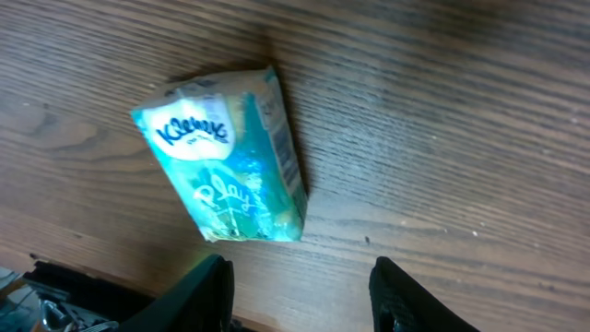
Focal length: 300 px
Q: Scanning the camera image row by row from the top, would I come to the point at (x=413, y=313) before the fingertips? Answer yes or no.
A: No
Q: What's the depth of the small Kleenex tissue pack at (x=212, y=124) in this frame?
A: 10.2 centimetres
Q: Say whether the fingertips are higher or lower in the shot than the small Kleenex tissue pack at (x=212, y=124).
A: Lower
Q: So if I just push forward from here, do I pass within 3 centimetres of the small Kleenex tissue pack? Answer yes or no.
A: No
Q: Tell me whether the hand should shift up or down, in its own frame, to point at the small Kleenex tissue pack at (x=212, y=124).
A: Up
